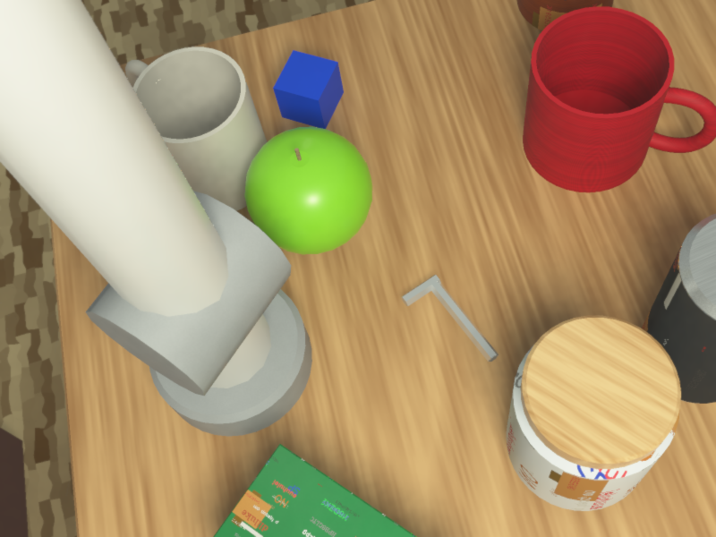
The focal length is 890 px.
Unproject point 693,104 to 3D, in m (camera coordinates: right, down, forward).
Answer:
(0.200, -0.098, 0.531)

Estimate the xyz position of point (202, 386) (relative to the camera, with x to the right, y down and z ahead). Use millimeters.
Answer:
(-77, 59, 444)

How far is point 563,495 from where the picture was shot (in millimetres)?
475

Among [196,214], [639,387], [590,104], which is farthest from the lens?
[590,104]

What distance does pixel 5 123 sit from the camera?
293 millimetres

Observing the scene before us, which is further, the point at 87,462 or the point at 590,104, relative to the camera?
the point at 590,104

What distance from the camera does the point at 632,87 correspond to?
59.7cm

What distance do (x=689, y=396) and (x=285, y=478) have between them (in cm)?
23.7

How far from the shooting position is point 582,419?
16.61 inches

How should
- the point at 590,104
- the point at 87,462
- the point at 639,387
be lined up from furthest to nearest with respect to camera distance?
the point at 590,104
the point at 87,462
the point at 639,387

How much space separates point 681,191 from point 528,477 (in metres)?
0.226

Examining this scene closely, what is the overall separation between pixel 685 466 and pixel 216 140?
33.6 cm

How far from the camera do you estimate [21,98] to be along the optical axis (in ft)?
0.935

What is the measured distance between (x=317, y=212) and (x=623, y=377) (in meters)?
0.205

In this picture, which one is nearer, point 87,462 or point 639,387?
point 639,387

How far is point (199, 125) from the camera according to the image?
635mm

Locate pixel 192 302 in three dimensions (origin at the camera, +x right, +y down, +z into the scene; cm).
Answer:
(-7.9, 1.6, 42.4)

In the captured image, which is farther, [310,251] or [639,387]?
[310,251]

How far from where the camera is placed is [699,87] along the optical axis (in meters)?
0.621

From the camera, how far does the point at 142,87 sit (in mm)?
565

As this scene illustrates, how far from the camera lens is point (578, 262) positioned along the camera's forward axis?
0.572 metres

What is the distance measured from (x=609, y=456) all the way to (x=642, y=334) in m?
0.064

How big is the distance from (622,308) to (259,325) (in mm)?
228
